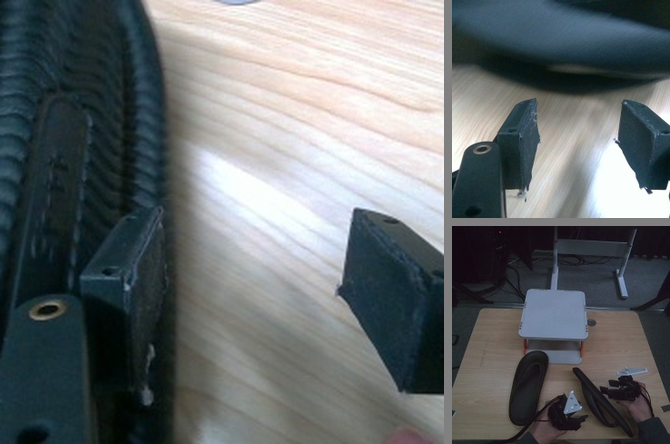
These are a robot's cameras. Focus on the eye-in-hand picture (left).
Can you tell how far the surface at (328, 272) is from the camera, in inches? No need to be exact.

Roughly 5 inches.

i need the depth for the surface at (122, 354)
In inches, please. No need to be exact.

Roughly 3 inches.

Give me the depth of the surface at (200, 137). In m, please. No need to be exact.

Roughly 0.16 metres.

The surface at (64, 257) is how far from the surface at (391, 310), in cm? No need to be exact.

Roughly 7 centimetres.

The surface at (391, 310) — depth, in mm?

Roughly 79 millimetres.

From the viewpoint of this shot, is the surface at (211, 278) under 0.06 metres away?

Nope.

